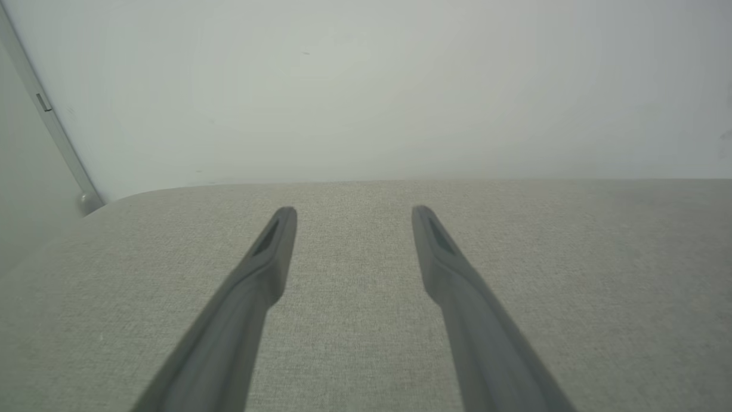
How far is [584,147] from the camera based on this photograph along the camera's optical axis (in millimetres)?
583

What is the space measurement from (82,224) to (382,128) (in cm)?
48.8

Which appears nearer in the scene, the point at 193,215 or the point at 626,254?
the point at 626,254

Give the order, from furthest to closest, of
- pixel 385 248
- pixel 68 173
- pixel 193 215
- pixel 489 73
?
pixel 68 173 > pixel 489 73 > pixel 193 215 > pixel 385 248

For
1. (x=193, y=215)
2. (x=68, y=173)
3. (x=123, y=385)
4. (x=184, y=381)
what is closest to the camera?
(x=184, y=381)

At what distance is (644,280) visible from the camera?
0.792 feet

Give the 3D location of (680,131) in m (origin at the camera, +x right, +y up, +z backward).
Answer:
(0.645, 0.152, -0.555)

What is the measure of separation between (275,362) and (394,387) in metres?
0.08

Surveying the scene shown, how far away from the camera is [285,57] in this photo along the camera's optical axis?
513 millimetres

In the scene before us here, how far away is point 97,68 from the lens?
20.88 inches

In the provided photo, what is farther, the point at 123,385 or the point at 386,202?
the point at 386,202

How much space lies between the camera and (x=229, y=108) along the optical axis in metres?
0.57

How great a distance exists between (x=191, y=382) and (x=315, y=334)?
16.8 cm

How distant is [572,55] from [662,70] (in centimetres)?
18.3

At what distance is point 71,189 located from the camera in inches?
24.74

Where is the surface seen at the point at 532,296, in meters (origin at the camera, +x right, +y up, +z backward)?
(0.134, -0.073, -0.234)

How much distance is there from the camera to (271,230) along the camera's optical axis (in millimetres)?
93

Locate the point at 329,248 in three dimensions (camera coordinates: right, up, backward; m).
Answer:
(-0.037, -0.041, -0.291)

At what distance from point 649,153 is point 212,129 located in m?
0.92

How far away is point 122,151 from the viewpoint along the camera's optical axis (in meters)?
0.63

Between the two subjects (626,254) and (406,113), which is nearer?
(626,254)

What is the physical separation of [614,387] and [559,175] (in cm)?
54.5

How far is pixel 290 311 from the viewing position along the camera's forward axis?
0.23 meters
